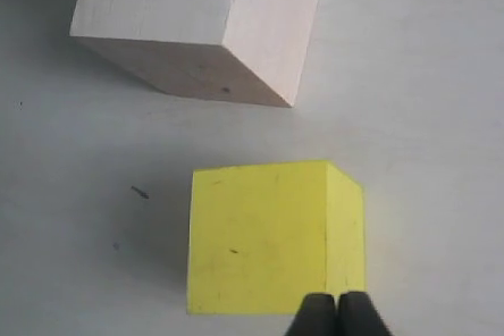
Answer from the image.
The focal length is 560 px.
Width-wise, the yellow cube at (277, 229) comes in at 79 millimetres.
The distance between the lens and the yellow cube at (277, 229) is 220 millimetres.
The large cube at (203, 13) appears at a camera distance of 227 millimetres.
